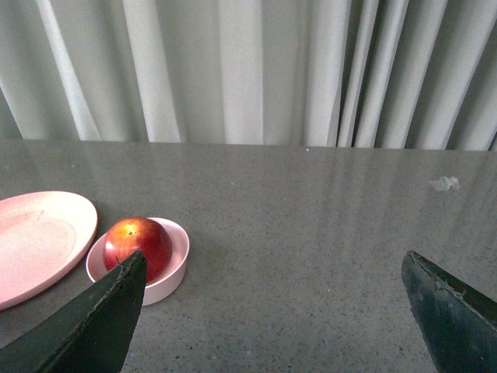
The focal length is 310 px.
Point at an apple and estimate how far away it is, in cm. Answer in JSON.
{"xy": [137, 233], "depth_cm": 34.0}
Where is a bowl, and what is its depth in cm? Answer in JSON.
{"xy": [159, 289], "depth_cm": 34.5}
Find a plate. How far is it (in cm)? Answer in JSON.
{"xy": [47, 227], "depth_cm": 46.7}
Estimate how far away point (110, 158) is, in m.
0.668
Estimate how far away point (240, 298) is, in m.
0.364
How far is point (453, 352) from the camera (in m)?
0.078
